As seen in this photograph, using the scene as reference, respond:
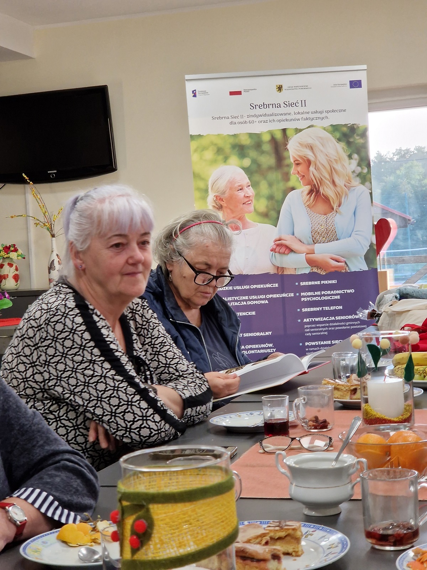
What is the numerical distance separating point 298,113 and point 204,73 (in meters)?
0.83

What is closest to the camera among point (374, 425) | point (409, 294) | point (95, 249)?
point (374, 425)

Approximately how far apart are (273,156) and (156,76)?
1165mm

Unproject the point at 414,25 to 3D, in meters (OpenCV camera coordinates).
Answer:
(1.47, -1.89, 4.45)

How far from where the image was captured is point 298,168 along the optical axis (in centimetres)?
444

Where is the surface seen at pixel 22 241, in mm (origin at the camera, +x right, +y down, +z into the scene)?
(-1590, -363, 5078)

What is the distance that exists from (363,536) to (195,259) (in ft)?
5.46

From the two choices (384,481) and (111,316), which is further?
(111,316)

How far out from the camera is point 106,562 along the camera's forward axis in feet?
1.75

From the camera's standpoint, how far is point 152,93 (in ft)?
15.6

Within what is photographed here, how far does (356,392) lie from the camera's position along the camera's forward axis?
1617mm

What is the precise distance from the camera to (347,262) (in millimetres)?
4332

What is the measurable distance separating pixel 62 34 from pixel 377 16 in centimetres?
245

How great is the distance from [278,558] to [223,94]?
407cm

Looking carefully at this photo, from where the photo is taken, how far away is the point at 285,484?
1019 millimetres

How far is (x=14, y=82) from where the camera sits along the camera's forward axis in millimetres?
5008

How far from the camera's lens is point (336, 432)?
1.33m

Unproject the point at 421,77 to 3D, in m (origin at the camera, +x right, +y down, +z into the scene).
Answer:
(1.54, -1.53, 4.50)

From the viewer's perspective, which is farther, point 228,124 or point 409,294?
point 228,124

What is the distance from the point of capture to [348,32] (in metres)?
4.52

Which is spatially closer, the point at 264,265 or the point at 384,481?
the point at 384,481

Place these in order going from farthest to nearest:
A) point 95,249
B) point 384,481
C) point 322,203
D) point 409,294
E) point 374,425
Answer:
point 322,203
point 409,294
point 95,249
point 374,425
point 384,481

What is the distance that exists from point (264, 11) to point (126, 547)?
474 cm
